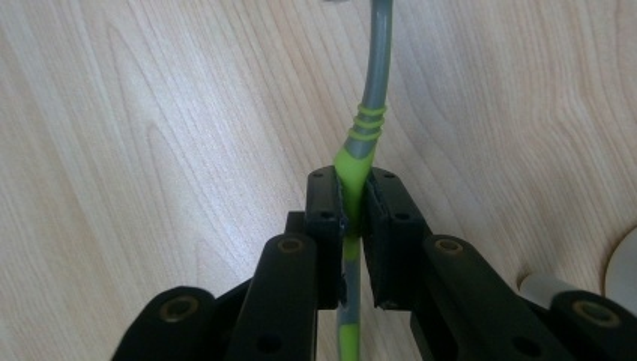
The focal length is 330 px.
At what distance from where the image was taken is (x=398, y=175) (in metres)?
0.153

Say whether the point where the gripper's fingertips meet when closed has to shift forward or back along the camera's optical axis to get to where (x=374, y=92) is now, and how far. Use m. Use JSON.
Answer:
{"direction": "back", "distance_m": 0.026}

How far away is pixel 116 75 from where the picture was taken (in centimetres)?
15.2

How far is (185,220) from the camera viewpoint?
0.507 feet

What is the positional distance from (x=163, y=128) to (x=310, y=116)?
6.9cm

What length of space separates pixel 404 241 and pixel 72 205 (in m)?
0.158

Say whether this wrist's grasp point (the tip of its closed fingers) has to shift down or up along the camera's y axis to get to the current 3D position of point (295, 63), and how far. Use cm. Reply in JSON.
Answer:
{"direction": "up", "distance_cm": 6.0}

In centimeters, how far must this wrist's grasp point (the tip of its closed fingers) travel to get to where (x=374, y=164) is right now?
4.6

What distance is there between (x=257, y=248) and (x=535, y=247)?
0.433 feet

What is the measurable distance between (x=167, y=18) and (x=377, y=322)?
174 mm

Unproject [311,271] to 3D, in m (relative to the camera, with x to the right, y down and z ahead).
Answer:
(-0.001, 0.018, 0.065)

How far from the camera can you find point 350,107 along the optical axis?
152 mm

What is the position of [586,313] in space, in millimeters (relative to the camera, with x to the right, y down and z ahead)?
(45, 23, 55)

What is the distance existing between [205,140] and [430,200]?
4.31 inches

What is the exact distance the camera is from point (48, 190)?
15.4cm

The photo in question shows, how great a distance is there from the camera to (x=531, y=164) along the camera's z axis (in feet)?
0.500

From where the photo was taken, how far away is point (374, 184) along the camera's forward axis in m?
0.096

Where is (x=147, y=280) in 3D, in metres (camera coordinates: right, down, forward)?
(-0.082, 0.048, 0.156)

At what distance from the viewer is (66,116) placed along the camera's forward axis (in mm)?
152

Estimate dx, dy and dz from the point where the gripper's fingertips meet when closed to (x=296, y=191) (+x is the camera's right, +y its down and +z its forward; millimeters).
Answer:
(-19, -1, 41)

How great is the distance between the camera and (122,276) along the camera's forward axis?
0.512 feet

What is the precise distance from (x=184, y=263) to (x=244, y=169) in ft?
0.177
